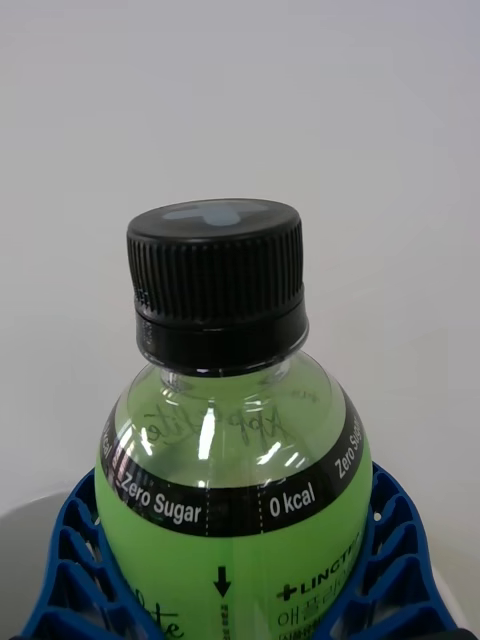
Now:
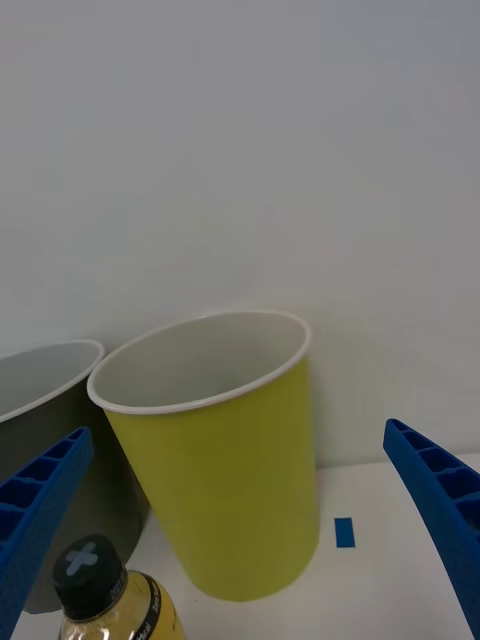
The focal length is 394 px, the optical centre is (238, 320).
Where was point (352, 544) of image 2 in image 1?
out of view
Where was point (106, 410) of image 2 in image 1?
out of view
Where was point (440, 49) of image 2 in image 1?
out of view
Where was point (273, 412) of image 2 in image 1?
out of view
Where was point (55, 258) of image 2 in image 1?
[103, 388]
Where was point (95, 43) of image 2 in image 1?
[163, 139]
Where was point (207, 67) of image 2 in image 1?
[316, 173]
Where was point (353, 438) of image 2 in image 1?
out of view
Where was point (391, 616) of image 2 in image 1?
out of view
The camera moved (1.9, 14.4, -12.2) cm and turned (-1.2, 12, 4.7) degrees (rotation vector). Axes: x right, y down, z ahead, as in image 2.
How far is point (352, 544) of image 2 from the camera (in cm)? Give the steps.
In image 1: out of view, so can't triangulate
Depth by eye ≈ 40.3 cm
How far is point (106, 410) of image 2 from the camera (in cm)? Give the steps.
In image 1: out of view, so can't triangulate
Depth by eye ≈ 31.3 cm
